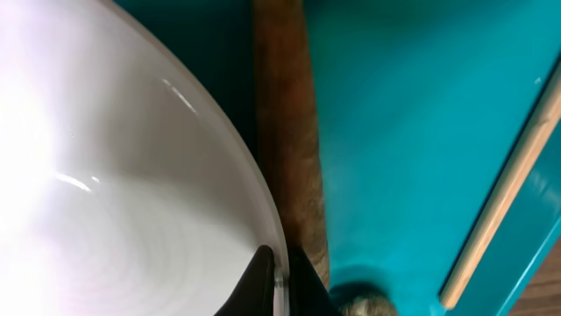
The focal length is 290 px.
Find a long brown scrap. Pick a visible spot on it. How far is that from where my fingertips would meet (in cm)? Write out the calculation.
Where the fingertips would meet: pixel (278, 259), depth ≈ 9.5 cm
Long brown scrap: pixel (287, 132), depth ≈ 9.2 cm
Forward = object depth - fingertip depth = 9.2 - 9.5 = -0.3 cm
Right of the fingertips ≈ 0.3 cm
Down from the fingertips ≈ -4.2 cm
Distance = √(forward² + right² + down²) = √((-0.3)² + 0.3² + (-4.2)²) = 4.2 cm
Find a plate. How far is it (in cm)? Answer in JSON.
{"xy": [115, 175], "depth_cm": 9.7}
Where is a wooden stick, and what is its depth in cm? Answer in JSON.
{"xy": [503, 193], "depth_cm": 11.5}
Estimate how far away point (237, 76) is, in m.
0.091
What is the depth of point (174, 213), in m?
0.102
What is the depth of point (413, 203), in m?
0.118
